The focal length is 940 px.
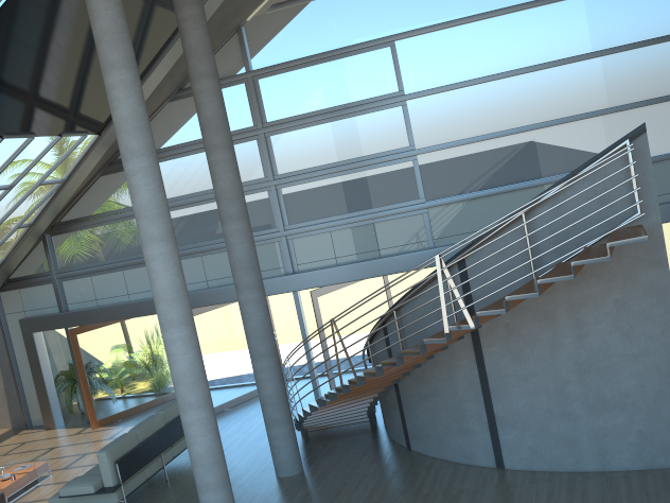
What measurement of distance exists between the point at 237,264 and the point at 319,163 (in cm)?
418

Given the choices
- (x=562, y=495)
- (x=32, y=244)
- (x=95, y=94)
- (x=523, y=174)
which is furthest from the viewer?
(x=32, y=244)

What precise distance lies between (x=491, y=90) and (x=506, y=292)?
18.2 feet

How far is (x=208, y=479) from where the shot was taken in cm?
1010

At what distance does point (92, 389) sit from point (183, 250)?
3399 millimetres

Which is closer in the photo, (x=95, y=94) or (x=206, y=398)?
(x=206, y=398)

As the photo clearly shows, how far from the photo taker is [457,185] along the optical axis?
15501 millimetres

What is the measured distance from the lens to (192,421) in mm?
10052

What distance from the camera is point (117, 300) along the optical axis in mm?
17485

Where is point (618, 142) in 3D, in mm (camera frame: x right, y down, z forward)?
(2883, -1102, 9823)

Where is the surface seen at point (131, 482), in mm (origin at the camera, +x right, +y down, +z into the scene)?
(-2731, 3103, 12416)

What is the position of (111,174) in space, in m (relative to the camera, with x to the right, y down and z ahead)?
(-4.09, -1.41, 17.10)

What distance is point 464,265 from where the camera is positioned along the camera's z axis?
10.9 m

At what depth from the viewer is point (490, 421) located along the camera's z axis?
11081 mm

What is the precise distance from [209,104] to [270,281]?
4.74 meters

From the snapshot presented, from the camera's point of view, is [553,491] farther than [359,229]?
No

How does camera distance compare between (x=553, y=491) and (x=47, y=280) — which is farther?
(x=47, y=280)

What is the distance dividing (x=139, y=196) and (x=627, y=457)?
594 cm

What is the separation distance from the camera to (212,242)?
54.4 ft

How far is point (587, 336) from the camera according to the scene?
10255 mm

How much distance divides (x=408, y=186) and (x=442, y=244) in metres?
1.11

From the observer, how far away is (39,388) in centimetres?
1831

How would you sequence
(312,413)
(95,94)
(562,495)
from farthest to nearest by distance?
1. (95,94)
2. (312,413)
3. (562,495)
